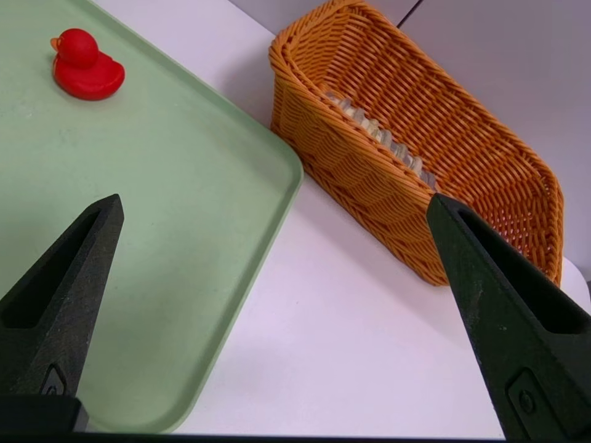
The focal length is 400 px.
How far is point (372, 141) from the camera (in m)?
0.289
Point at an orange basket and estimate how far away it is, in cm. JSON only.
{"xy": [343, 53], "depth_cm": 42.3}
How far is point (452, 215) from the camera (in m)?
0.102
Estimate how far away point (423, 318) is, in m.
0.348
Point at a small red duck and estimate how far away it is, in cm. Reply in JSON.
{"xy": [89, 74], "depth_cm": 29.0}
